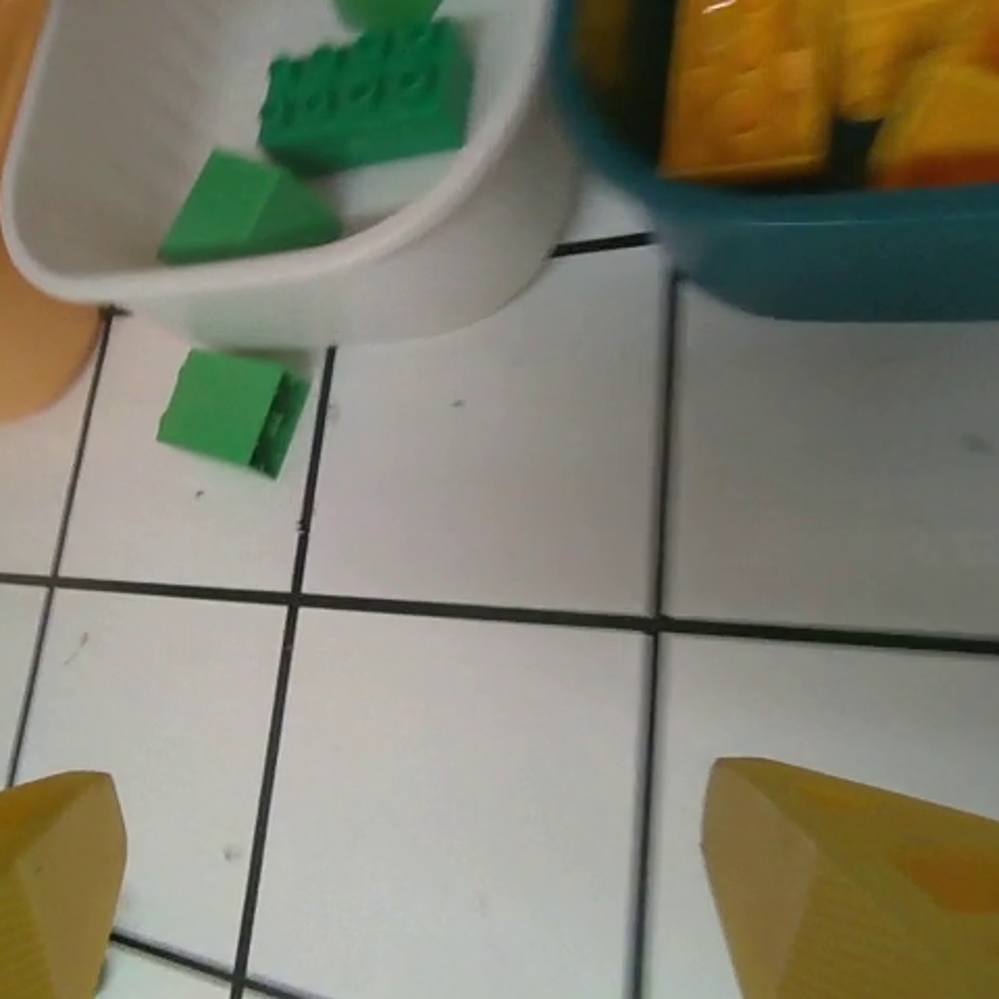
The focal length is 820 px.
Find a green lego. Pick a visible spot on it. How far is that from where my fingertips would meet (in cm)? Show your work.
Where the fingertips would meet: at (408, 811), depth ~ 9.3 cm
Green lego: at (379, 98), depth ~ 23.7 cm
Forward = object depth - fingertip depth = 23.7 - 9.3 = 14.4 cm
Right of the fingertips ~ -0.5 cm
Down from the fingertips ~ -15.3 cm
Total distance = sqrt(forward**2 + right**2 + down**2) = sqrt(14.4**2 + (-0.5)**2 + (-15.3)**2) = 21.0 cm
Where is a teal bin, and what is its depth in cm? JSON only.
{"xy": [948, 250], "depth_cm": 13.6}
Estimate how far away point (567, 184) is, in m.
0.205
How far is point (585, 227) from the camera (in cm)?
22.1
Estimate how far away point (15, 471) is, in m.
0.304
